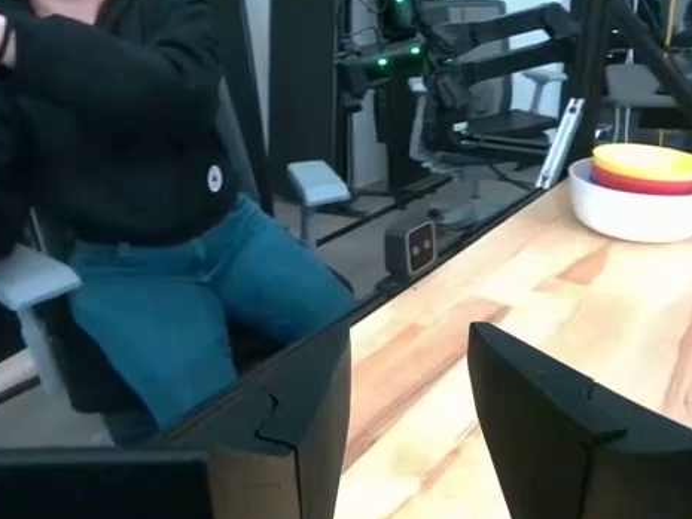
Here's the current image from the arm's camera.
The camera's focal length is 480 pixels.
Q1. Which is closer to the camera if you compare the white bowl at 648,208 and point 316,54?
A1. The white bowl at 648,208

